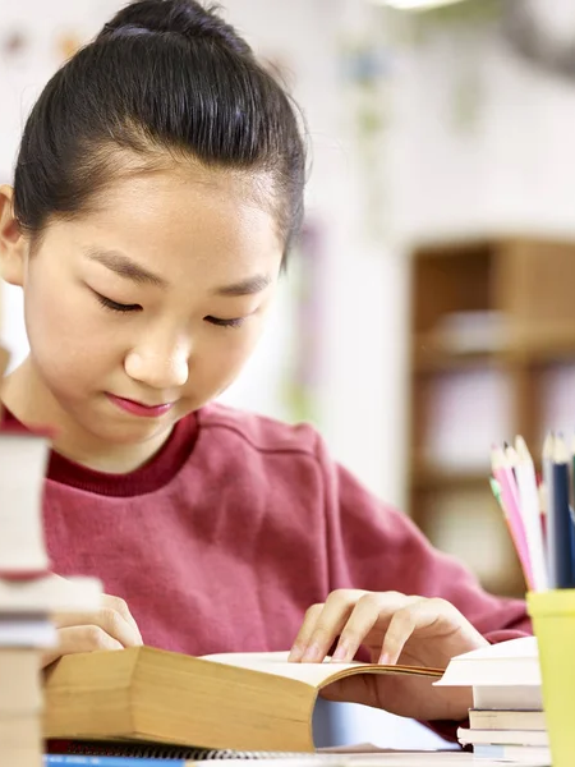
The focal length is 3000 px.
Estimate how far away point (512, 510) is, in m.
1.23
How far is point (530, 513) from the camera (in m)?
1.22
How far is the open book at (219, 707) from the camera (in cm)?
126.9
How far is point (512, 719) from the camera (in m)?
1.31
